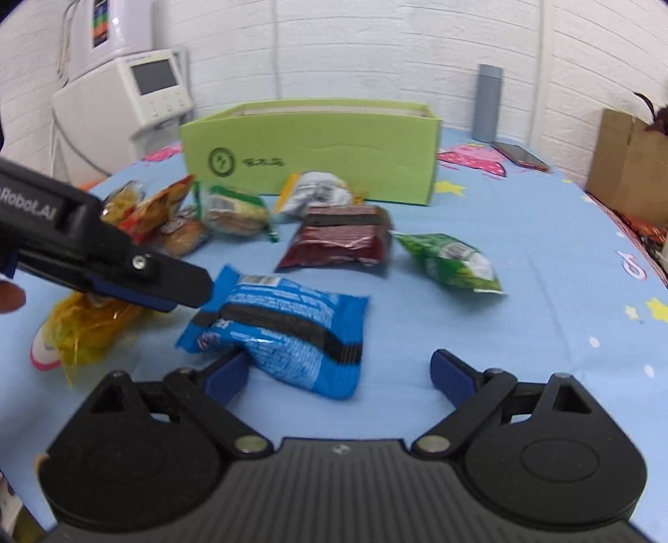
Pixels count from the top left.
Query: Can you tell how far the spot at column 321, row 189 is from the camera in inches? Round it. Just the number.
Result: 11
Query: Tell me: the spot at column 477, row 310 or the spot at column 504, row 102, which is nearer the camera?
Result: spot at column 477, row 310
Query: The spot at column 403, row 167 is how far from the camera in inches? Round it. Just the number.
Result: 11
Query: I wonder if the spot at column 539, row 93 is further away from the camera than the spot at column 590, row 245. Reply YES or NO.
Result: YES
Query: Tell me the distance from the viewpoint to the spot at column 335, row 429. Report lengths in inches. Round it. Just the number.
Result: 5
